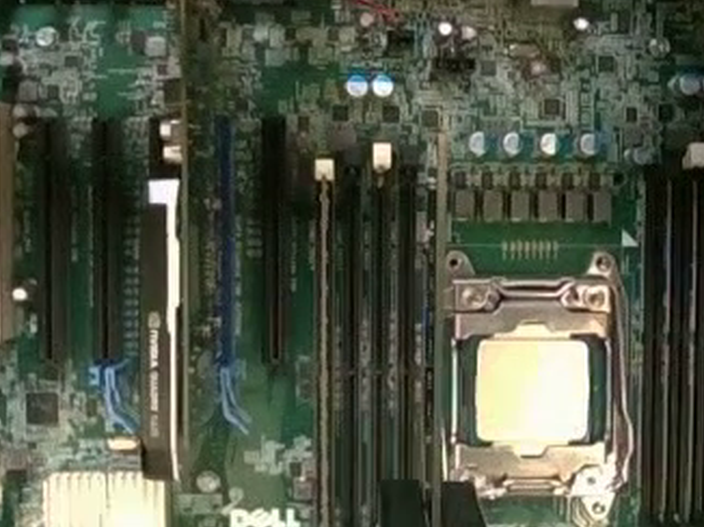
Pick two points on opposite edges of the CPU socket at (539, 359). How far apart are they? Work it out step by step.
True size ≈ 8.1 cm
Opposite edges: (539, 278), (541, 492)
Apparent size = √((541 − 539)² + (492 − 278)²) = 214 px
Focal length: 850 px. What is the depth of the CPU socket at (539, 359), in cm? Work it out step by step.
Depth = focal length × true size / apparent size = 850 × 8.1 / 214 = 32.2 cm
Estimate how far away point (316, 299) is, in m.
0.317
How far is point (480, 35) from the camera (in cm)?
31.9
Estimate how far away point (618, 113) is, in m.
0.322
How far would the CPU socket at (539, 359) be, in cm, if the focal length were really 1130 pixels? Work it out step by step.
Depth = focal length × true size / apparent size = 1130 × 8.1 / 214 = 42.8 cm
